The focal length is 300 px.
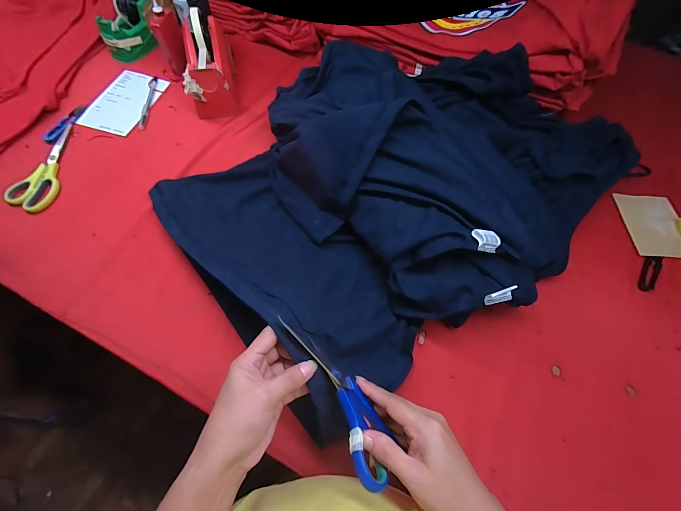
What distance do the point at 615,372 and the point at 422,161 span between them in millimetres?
403

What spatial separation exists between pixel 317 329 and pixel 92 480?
1.26 metres

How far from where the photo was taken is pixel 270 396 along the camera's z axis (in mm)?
251

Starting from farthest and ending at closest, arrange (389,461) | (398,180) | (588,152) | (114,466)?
(114,466)
(588,152)
(398,180)
(389,461)

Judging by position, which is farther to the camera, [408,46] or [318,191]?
[408,46]

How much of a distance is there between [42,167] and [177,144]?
0.22m

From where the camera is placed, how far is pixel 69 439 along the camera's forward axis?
1016 mm

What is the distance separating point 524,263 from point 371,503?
31.8 cm

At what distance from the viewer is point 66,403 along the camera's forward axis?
101.5 centimetres

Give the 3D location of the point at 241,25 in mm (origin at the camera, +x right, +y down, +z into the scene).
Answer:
(-225, -521, 674)

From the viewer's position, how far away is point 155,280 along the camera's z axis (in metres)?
0.43

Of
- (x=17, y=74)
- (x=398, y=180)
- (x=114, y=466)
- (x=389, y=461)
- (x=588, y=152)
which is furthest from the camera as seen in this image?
(x=114, y=466)

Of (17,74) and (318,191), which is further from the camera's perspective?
(17,74)

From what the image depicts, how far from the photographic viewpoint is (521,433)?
380mm

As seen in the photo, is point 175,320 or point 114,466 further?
point 114,466

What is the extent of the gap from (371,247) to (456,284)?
123 millimetres

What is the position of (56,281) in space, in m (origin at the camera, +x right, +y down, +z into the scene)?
(-0.404, 0.036, 0.423)

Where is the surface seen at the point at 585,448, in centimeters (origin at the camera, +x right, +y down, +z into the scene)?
(30.9, 24.4, 37.7)

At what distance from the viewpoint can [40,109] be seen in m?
0.56

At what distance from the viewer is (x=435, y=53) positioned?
1.844ft

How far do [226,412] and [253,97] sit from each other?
1.941 feet

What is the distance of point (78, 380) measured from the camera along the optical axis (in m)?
1.02

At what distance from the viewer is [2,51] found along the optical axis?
1.924 ft
